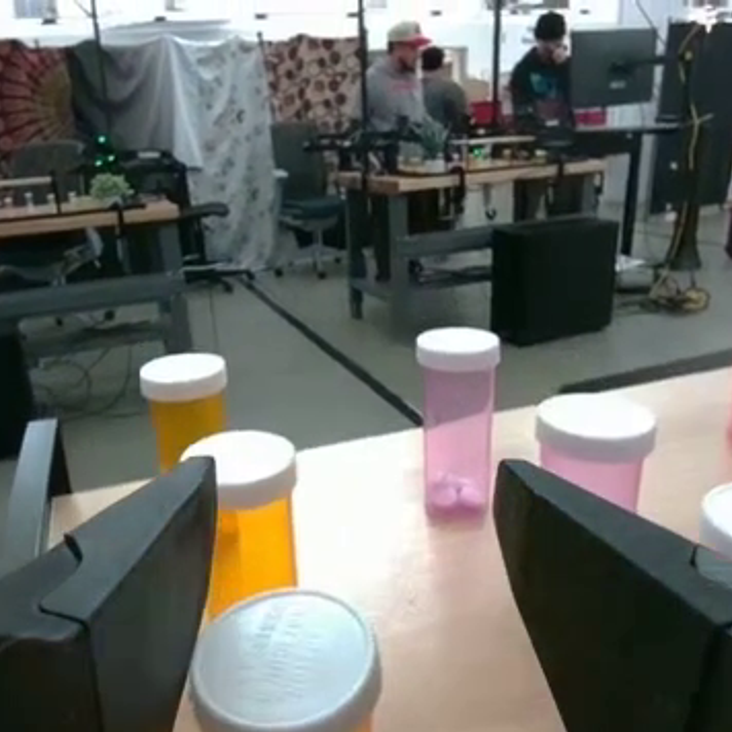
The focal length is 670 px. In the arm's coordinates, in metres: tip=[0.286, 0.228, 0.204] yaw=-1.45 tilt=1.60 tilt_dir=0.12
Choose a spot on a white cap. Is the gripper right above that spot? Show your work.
White cap: pixel (284, 667)
Going straight down, the gripper lands: below the image
Offset right in the image ≈ -0.014 m
Offset up in the image ≈ -0.029 m (measured parallel to the ground, though from here the point appears above the landing spot)
Image right, in the arm's axes = (cos(yaw), sin(yaw)) = (cos(-1.45), sin(-1.45)) = (0.121, -0.993)
Image up, in the arm's axes = (-sin(yaw), cos(yaw)) = (0.993, 0.121)
Move = offset right × image right + offset up × image up = -0.014 × (0.121, -0.993) + (-0.029) × (0.993, 0.121) = (-0.030, 0.010) m
New position = tip + move = (0.286, 0.228) + (-0.030, 0.010) = (0.256, 0.238) m
Length of the move = √((-0.030)² + 0.010²) = 0.032 m
Lined up (within 0.02 m)? 0.032 ≥ 0.02, so no
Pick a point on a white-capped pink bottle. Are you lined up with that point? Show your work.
White-capped pink bottle: pixel (457, 350)
Going straight down, the gripper lands: below the image
Offset right in the image ≈ 0.035 m
Offset up in the image ≈ 0.098 m
Image right, in the arm's axes = (cos(yaw), sin(yaw)) = (cos(-1.45), sin(-1.45)) = (0.121, -0.993)
Image up, in the arm's axes = (-sin(yaw), cos(yaw)) = (0.993, 0.121)
Move = offset right × image right + offset up × image up = 0.035 × (0.121, -0.993) + 0.098 × (0.993, 0.121) = (0.102, -0.023) m
New position = tip + move = (0.286, 0.228) + (0.102, -0.023) = (0.388, 0.205) m
Length of the move = √(0.102² + (-0.023)²) = 0.105 m
Lined up (within 0.02 m)? 0.105 ≥ 0.02, so no
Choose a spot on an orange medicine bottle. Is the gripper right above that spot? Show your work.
Orange medicine bottle: pixel (251, 455)
Going straight down, the gripper lands: below the image
Offset right in the image ≈ -0.023 m
Offset up in the image ≈ 0.036 m
Image right, in the arm's axes = (cos(yaw), sin(yaw)) = (cos(-1.45), sin(-1.45)) = (0.121, -0.993)
Image up, in the arm's axes = (-sin(yaw), cos(yaw)) = (0.993, 0.121)
Move = offset right × image right + offset up × image up = -0.023 × (0.121, -0.993) + 0.036 × (0.993, 0.121) = (0.033, 0.027) m
New position = tip + move = (0.286, 0.228) + (0.033, 0.027) = (0.319, 0.255) m
Length of the move = √(0.033² + 0.027²) = 0.043 m
Lined up (within 0.02 m)? 0.043 ≥ 0.02, so no
